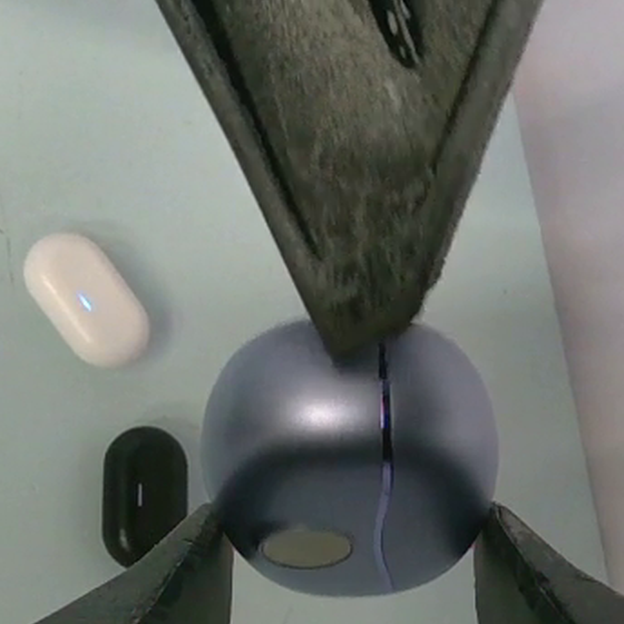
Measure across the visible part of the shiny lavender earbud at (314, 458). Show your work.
Real span ≈ 4.9 cm
Edges: (202, 458), (497, 458)
Span in the image = 497 − 202 = 295 px
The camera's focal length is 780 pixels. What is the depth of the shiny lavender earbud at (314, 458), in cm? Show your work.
Distance from the camera = focal length × real span / span in the image = 780 × 4.9 / 295 = 13.0 cm
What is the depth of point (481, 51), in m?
0.09
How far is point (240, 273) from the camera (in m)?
0.43
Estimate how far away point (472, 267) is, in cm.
54.9
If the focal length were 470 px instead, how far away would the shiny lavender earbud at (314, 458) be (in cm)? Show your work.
Distance from the camera = focal length × real span / span in the image = 470 × 4.9 / 295 = 7.8 cm
